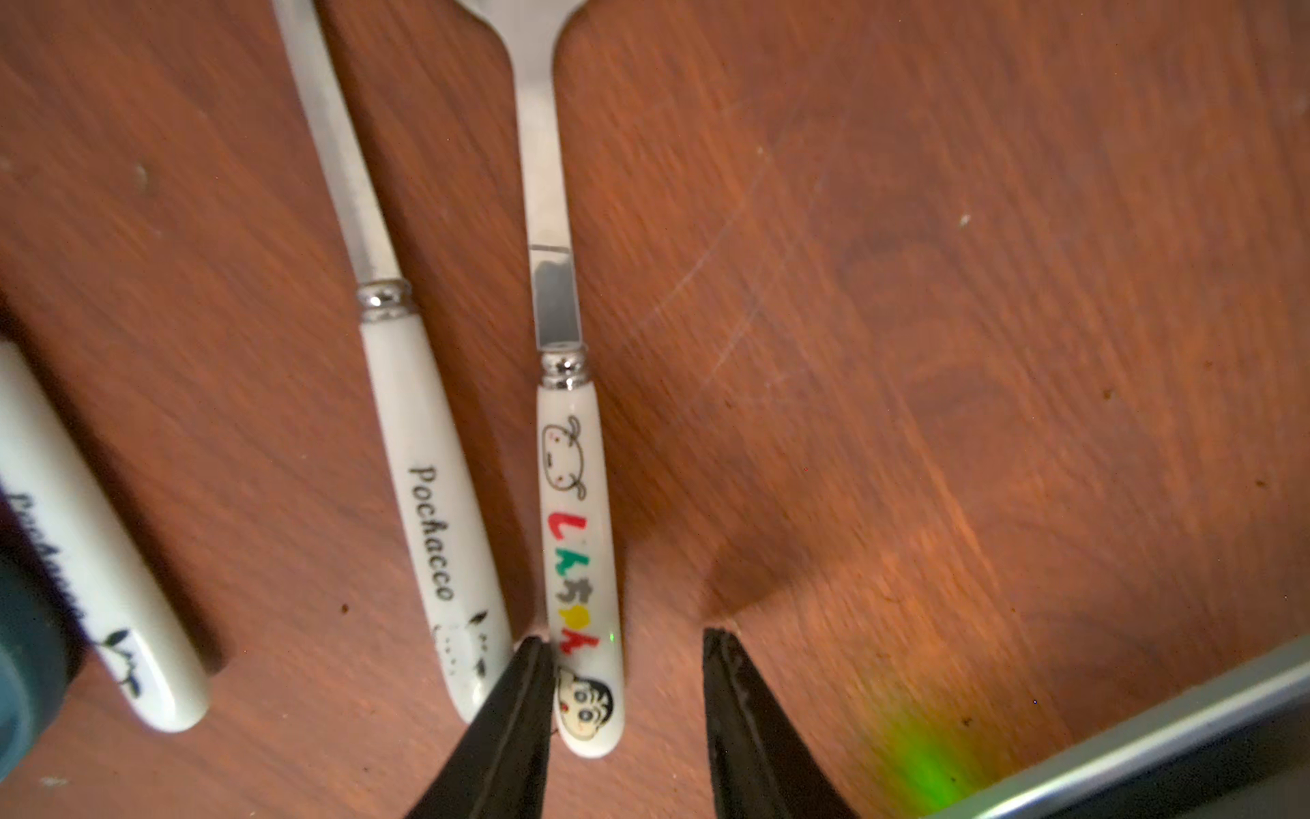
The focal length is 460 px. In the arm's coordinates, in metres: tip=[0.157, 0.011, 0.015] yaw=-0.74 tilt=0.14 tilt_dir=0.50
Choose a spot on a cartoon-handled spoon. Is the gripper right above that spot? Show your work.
Cartoon-handled spoon: pixel (420, 439)
Going straight down, the gripper lands at: (639, 644)
Offset right in the picture: about -0.036 m
Offset up in the picture: about 0.050 m
Picture right, in the arm's axes = (cos(yaw), sin(yaw)) = (cos(-0.74), sin(-0.74)) = (0.738, -0.674)
Picture up, in the arm's axes = (-sin(yaw), cos(yaw)) = (0.674, 0.738)
Move = offset right * picture right + offset up * picture up = -0.036 * (0.738, -0.674) + 0.050 * (0.674, 0.738) = (0.007, 0.061) m
New position = tip + move = (0.157, 0.011) + (0.007, 0.061) = (0.164, 0.072) m
Length of the move = sqrt(0.007^2 + 0.061^2) = 0.061 m
Lined up (within 0.02 m)? 0.061 >= 0.02, so no
